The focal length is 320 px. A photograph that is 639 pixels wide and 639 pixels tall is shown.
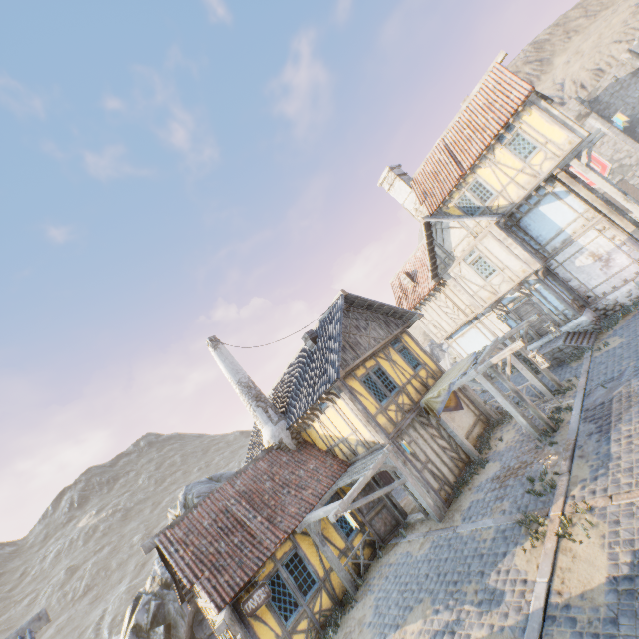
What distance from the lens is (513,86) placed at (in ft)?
48.5

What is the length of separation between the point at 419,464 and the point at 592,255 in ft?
42.1

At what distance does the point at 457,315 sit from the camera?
68.3 feet

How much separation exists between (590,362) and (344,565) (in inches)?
486

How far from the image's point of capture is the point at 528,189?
1526 centimetres

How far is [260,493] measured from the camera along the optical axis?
12.9 m

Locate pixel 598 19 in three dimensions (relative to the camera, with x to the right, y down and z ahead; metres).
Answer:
(67.58, -72.66, 77.38)

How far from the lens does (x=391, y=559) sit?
1117 centimetres

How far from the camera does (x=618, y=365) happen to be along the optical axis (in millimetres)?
11172

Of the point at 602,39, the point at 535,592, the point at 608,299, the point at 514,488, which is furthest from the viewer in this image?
the point at 602,39

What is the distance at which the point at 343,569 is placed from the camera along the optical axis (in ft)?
36.8

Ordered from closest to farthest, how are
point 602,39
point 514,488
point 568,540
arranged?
point 568,540 < point 514,488 < point 602,39

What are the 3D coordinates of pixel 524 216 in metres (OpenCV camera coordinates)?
(10.44, -5.26, 16.25)

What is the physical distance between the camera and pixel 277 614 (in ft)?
32.8

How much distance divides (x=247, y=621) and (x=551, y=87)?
107283 mm

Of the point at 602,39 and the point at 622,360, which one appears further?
the point at 602,39

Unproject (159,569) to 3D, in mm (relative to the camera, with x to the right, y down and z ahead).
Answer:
(-8762, 13675, 17469)

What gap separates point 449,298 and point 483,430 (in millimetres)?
9034

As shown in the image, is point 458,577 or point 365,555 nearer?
point 458,577

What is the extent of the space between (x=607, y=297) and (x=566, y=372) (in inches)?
183

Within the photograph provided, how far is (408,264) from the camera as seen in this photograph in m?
23.9

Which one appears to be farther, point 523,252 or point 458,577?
point 523,252

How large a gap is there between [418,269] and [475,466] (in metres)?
14.0
